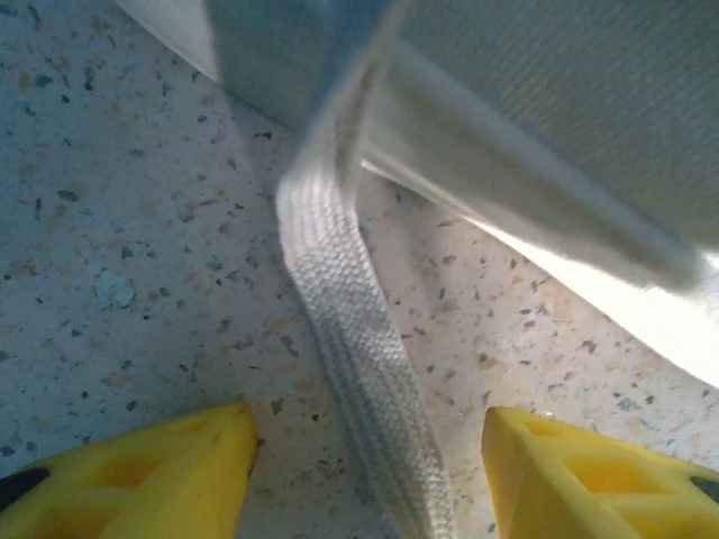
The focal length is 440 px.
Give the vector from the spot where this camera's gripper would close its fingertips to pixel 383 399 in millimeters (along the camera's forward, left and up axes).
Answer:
(2, -4, 6)

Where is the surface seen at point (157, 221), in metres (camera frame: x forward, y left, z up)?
(0.086, 0.040, 0.009)

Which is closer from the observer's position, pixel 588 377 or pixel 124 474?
pixel 124 474

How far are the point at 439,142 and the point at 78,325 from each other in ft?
0.27

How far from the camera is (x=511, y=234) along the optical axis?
93 mm

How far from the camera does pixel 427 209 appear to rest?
92 mm

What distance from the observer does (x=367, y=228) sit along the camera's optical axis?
0.297 ft

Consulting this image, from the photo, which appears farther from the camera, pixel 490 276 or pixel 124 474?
pixel 490 276

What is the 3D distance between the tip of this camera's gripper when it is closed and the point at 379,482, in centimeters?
1.5

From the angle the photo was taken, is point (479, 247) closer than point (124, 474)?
No

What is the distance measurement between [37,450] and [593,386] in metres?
0.12

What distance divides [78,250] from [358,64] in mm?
65

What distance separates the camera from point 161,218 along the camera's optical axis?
3.39 inches

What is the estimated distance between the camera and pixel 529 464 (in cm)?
6.8

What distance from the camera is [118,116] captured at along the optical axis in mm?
83

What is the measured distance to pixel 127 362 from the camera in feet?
0.29

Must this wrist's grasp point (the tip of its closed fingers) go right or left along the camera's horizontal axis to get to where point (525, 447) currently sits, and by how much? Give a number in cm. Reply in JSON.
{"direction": "right", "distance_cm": 2.6}

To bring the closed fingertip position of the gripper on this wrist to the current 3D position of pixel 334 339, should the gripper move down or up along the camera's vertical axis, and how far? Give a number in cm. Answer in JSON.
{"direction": "up", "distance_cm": 1.9}

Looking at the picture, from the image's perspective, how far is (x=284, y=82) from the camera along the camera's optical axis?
8.2 centimetres

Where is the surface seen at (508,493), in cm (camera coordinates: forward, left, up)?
(7.8, -2.7, -4.1)

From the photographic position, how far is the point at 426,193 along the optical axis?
0.297 ft

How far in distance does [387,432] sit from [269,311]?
0.123ft

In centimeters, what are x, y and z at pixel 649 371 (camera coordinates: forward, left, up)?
(10.2, -6.8, -2.4)
